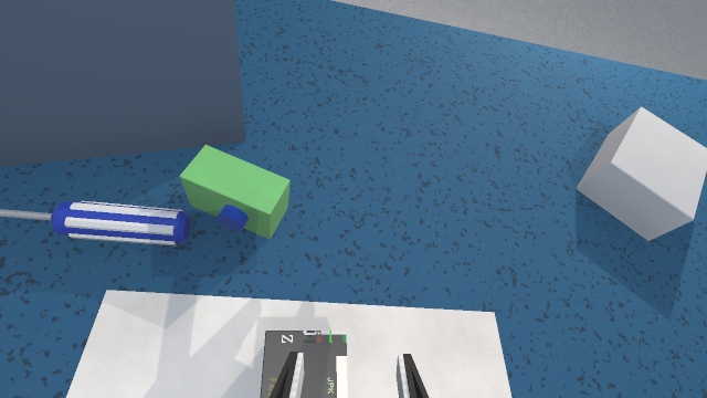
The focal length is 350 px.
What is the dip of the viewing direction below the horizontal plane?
56 deg.
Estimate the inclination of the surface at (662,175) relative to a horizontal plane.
0 deg.
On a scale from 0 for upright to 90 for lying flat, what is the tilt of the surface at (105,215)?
81 deg.
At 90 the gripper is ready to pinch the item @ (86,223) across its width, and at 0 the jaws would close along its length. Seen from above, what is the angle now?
1 deg.
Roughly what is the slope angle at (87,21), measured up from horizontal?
90 deg.
